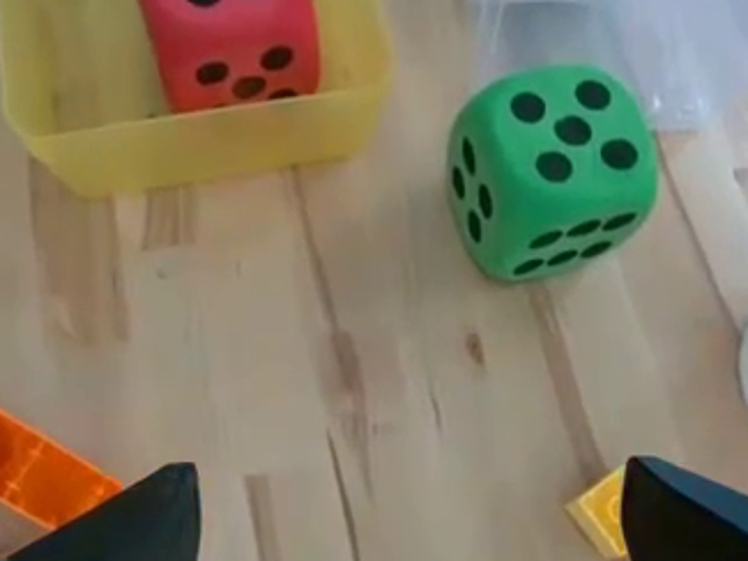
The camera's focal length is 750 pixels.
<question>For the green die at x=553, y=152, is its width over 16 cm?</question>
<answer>no</answer>
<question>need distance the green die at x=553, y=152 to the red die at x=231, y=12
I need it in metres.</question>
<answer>0.161 m</answer>
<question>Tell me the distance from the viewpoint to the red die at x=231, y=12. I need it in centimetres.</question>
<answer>34.4 cm</answer>
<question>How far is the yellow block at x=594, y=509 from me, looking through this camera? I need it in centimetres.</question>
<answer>34.6 cm</answer>
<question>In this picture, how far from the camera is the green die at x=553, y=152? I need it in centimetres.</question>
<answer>33.6 cm</answer>
